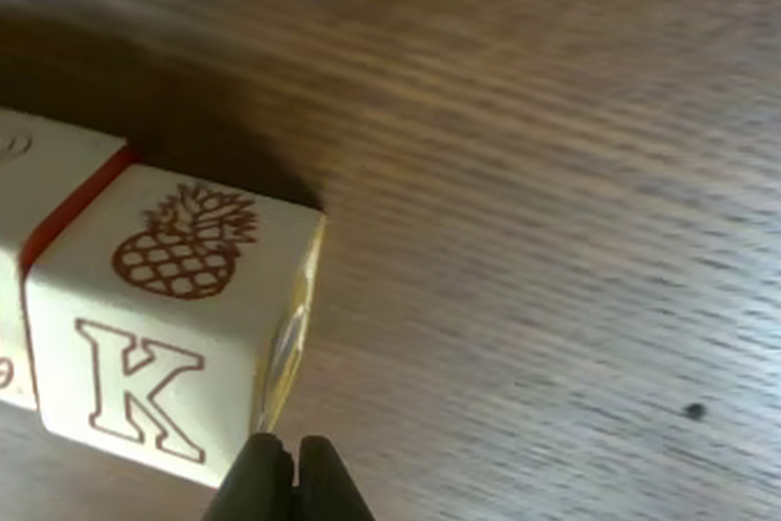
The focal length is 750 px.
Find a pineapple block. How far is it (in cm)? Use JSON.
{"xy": [170, 281], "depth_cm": 9.2}
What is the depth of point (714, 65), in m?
0.086
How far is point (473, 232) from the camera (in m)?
0.106
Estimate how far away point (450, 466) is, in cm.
13.1
